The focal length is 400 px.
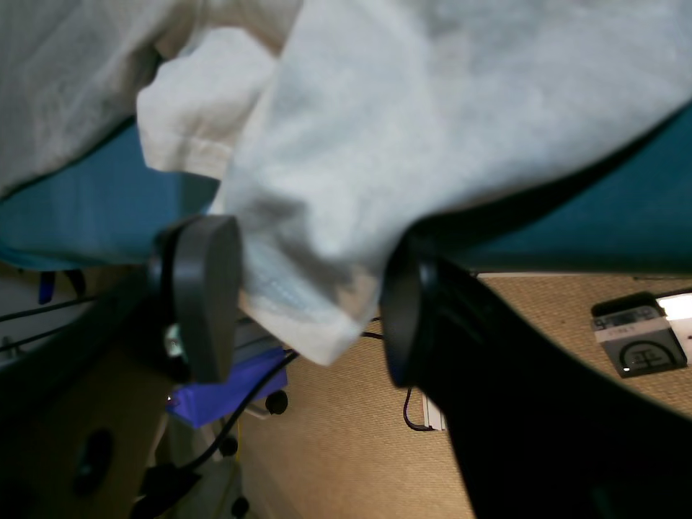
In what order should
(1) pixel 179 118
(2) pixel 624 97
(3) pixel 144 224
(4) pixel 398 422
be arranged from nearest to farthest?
(2) pixel 624 97, (1) pixel 179 118, (3) pixel 144 224, (4) pixel 398 422

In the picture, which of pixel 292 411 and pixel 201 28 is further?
pixel 292 411

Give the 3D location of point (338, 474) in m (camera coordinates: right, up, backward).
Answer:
(-0.025, -0.642, -1.180)

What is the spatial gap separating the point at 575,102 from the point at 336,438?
1.21 metres

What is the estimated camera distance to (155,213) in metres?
0.23

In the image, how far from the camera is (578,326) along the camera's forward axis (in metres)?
0.77

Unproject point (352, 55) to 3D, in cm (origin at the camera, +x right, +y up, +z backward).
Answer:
(0.2, 5.6, -10.9)

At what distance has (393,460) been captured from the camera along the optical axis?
106.2cm

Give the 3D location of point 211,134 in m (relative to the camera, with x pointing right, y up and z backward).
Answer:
(-0.055, 0.051, -0.155)

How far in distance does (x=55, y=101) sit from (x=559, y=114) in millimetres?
364

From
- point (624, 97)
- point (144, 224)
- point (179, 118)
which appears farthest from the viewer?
point (144, 224)

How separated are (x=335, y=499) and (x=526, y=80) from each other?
1349 millimetres

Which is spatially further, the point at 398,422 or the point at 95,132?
the point at 398,422

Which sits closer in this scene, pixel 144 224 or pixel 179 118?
pixel 179 118

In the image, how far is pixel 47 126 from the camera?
32.1cm

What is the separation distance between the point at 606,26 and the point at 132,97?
22.3 cm

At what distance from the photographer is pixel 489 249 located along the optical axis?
0.390ft

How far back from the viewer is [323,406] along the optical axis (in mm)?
1179

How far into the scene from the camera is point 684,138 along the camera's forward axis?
94 mm

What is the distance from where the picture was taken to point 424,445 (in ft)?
3.30

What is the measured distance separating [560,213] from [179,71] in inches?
5.89

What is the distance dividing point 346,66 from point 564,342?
0.82 meters

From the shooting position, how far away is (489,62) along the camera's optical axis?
4.07 inches
